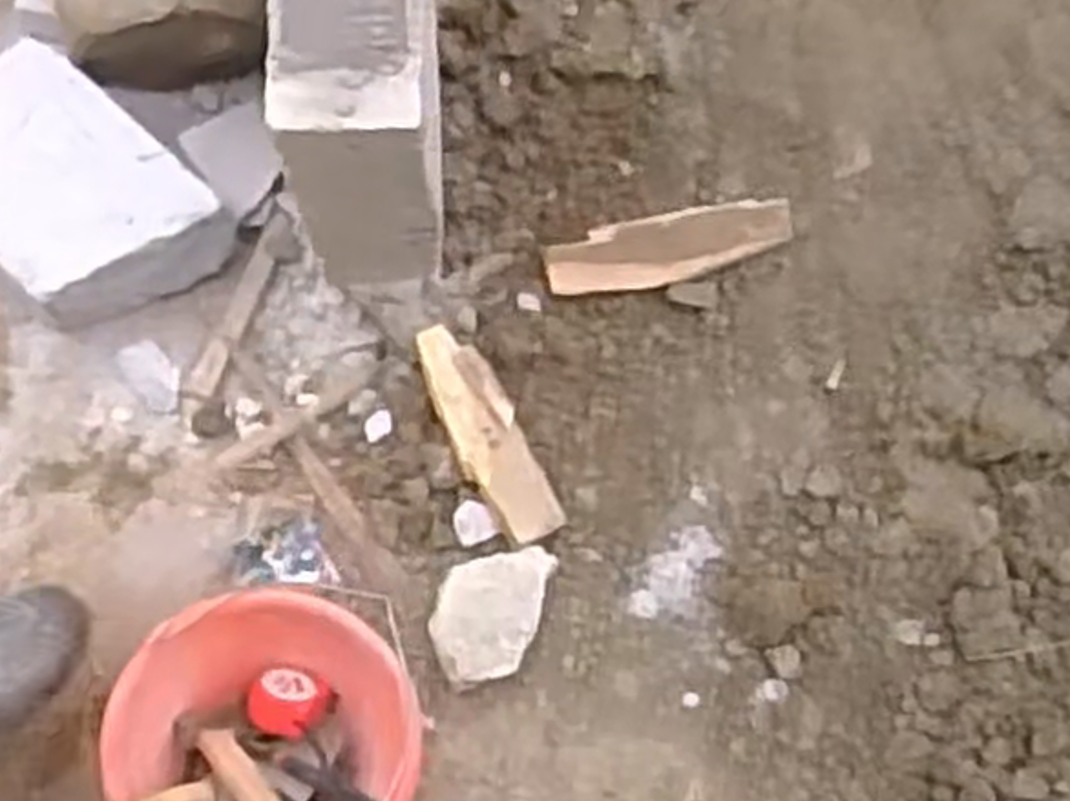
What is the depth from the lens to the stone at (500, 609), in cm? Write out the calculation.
Opposite edges: (492, 555), (492, 683)
Real size across the line of sight ≈ 11.7 cm
Size in the image = 683 - 555 = 128 px
Focal length ≈ 1370 px
Depth = focal length × real size / size in the image = 1370 × 11.7 / 128 = 125.2 cm
